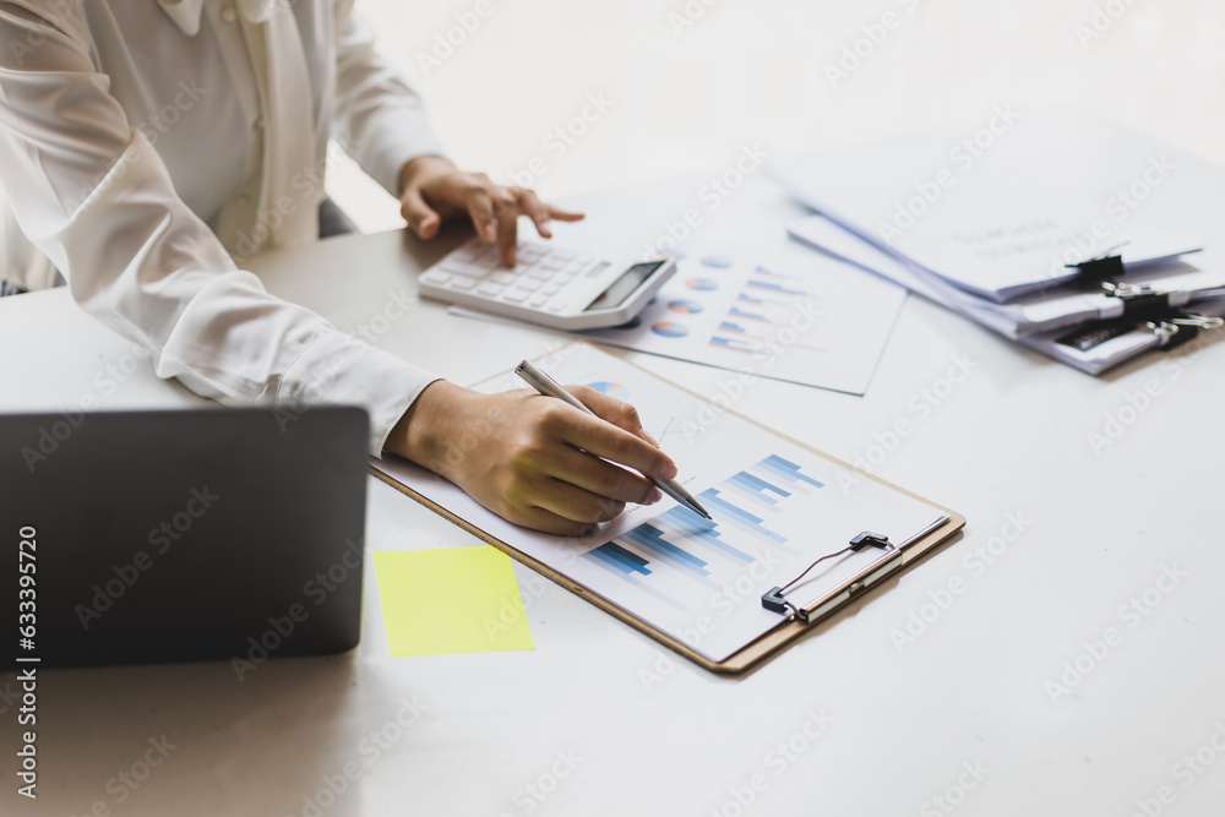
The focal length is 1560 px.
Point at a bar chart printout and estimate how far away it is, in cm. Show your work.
Position in the image: (734, 553)
Edge pixels: (606, 597), (927, 506)
Apparent span = sqrt((927 - 606)^2 + (597 - 506)^2) = 334 px
True span: about 16.5 cm
Distance from the camera = focal length * true span / apparent span = 1560 * 16.5 / 334 = 77.1 cm
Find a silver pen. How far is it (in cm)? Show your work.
Position in the image: (564, 395)
Edge pixels: (522, 363), (713, 519)
Apparent span = sqrt((713 - 522)^2 + (519 - 363)^2) = 247 px
True span: about 12.9 cm
Distance from the camera = focal length * true span / apparent span = 1560 * 12.9 / 247 = 81.5 cm
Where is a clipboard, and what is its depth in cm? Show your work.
Position in the image: (787, 611)
Edge pixels: (370, 469), (948, 538)
Apparent span = sqrt((948 - 370)^2 + (538 - 469)^2) = 582 px
True span: about 27.7 cm
Distance from the camera = focal length * true span / apparent span = 1560 * 27.7 / 582 = 74.2 cm
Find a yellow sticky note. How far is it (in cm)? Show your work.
Position in the image: (450, 602)
Edge pixels: (379, 589), (526, 615)
Apparent span = sqrt((526 - 379)^2 + (615 - 589)^2) = 149 px
True span: about 7.1 cm
Distance from the camera = focal length * true span / apparent span = 1560 * 7.1 / 149 = 74.3 cm
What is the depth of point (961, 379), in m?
0.933
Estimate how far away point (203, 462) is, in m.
0.653
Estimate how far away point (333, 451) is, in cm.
65.9
